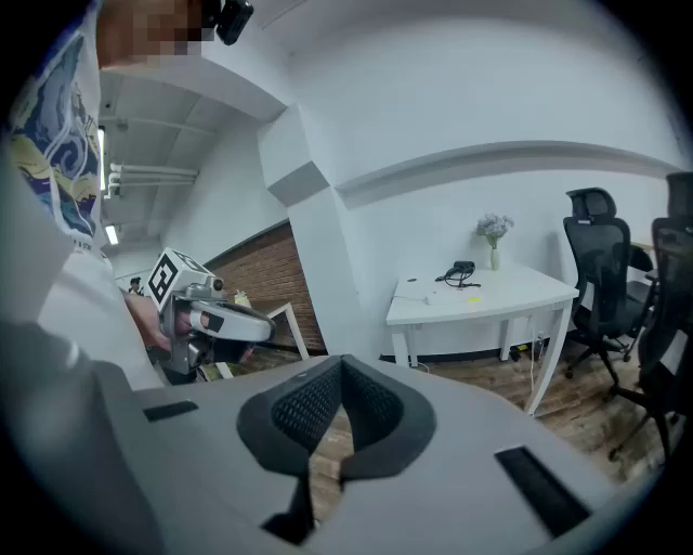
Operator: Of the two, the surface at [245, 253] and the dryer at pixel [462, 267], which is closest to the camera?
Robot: It looks like the dryer at pixel [462, 267] is nearer.
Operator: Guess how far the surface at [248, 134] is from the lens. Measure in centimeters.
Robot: Estimated at 131.9cm.
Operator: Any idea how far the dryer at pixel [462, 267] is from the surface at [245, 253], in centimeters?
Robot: They're about 226.1cm apart.
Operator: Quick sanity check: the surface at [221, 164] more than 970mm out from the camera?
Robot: yes
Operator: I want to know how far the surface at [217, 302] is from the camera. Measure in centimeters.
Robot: The surface at [217, 302] sits about 19.5cm away.
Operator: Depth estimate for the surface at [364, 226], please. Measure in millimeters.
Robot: Maybe 1220mm.
